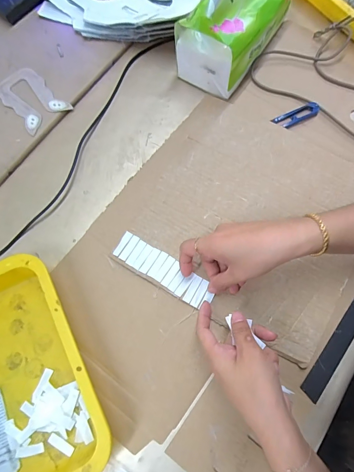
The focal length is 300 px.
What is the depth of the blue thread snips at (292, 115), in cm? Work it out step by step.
Endpoints: (274, 124), (317, 104)
Physical size: about 7.1 cm
Apparent size = sqrt((317 - 274)^2 + (124 - 104)^2) = 47 px
Depth = focal length * physical size / apparent size = 300 * 7.1 / 47 = 45.3 cm
